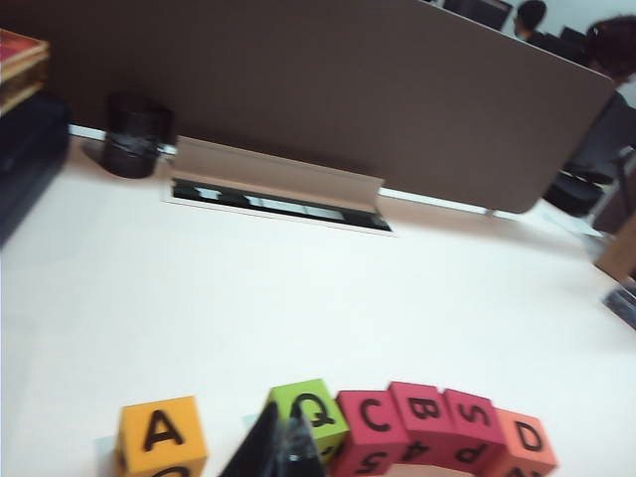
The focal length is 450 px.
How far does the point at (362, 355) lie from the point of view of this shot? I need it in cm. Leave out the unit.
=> 50.8
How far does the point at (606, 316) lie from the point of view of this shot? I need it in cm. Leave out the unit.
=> 80.2
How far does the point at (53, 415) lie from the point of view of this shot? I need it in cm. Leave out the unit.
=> 34.1
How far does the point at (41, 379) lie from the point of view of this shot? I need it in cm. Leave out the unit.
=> 36.1
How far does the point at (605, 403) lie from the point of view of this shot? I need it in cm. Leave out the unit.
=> 58.6
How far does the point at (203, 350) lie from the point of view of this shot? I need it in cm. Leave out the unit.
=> 43.9
